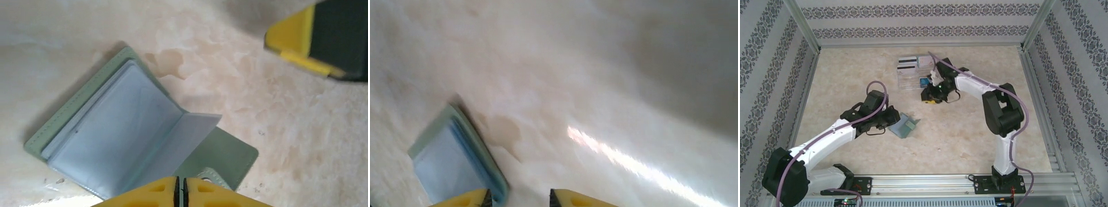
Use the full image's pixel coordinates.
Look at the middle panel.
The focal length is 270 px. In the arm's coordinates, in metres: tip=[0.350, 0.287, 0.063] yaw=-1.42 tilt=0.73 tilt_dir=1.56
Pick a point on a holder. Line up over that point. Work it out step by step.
Holder: at (456, 160)
Going straight down, the gripper lands at: (597, 141)
Gap right in the image ≈ -0.101 m
Gap up in the image ≈ -0.046 m
Image right, in the arm's axes = (cos(yaw), sin(yaw)) = (cos(-1.42), sin(-1.42)) = (0.150, -0.989)
Image up, in the arm's axes = (-sin(yaw), cos(yaw)) = (0.989, 0.150)
Move = gap right * image right + gap up * image up = -0.101 * (0.150, -0.989) + (-0.046) * (0.989, 0.150) = (-0.061, 0.093) m
Goal = tip + move = (0.350, 0.287) + (-0.061, 0.093) = (0.289, 0.380) m
Distance to move = sqrt((-0.061)^2 + 0.093^2) = 0.111 m
Already lined up (within 0.02 m)? 0.111 >= 0.02, so no
